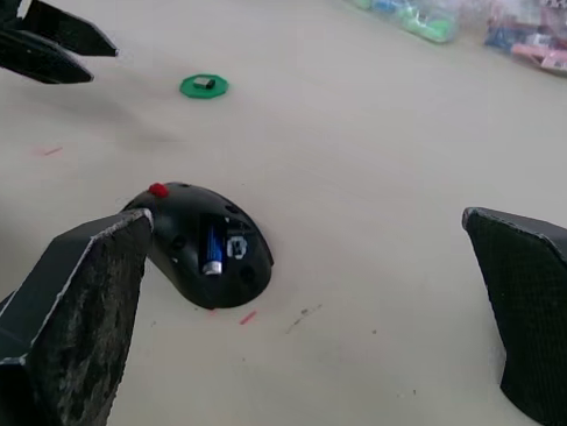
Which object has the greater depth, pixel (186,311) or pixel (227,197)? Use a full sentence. As for pixel (186,311) and pixel (227,197), the farther away is pixel (227,197).
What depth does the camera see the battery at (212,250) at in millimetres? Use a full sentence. The battery at (212,250) has a depth from the camera of 255 mm.
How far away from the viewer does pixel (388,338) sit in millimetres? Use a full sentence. Pixel (388,338) is at a depth of 246 mm.
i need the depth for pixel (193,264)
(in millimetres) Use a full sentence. From the lens, pixel (193,264) is about 250 mm away.
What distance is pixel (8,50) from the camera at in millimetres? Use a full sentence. From the lens, pixel (8,50) is about 301 mm away.
